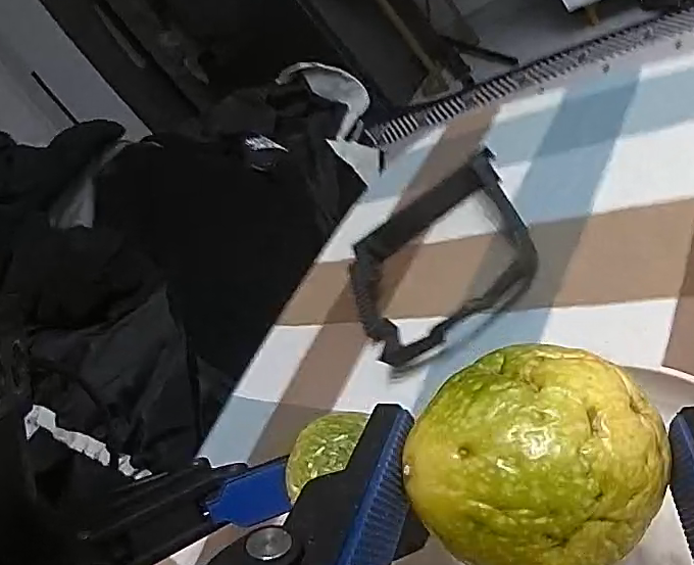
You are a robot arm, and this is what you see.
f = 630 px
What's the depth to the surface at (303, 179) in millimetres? 833
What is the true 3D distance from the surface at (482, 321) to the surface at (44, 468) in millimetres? 675
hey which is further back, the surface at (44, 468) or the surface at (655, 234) surface at (44, 468)
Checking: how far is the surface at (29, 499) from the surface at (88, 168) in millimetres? 793
